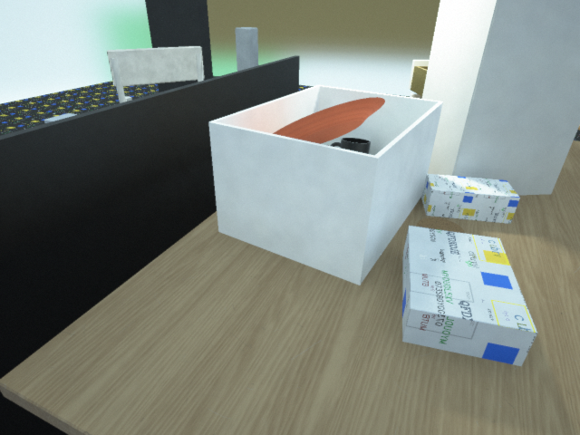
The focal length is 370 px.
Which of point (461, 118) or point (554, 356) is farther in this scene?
point (461, 118)

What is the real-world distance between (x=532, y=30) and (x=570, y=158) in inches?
23.64

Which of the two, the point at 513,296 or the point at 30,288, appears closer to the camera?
the point at 513,296

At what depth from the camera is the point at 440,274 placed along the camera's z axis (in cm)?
54.2

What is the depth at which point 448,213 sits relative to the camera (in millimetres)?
805

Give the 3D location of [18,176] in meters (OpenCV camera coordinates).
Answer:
(-0.456, -0.069, 0.629)

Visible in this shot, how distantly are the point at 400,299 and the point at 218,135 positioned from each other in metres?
0.400

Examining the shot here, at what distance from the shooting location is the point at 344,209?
22.22 inches

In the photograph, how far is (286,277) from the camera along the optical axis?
625mm

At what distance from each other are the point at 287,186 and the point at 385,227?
191 mm

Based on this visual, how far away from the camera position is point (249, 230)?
2.283 feet

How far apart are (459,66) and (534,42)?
0.458 feet

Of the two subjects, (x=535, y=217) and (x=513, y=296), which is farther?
(x=535, y=217)

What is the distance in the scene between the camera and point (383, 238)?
0.670m

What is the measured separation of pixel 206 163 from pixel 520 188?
839mm

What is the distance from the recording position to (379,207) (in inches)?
22.81

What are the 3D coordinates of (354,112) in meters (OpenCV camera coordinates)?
(0.108, -0.174, 0.622)

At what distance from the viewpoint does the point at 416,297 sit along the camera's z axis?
19.61 inches

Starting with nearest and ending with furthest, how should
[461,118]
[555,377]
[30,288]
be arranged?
[555,377]
[30,288]
[461,118]

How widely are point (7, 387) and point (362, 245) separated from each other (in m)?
0.490

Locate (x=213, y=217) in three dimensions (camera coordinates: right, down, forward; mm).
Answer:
(-162, 1, 792)

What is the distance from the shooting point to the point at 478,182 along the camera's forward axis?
820 mm

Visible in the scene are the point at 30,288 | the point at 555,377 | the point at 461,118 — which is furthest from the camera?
the point at 461,118
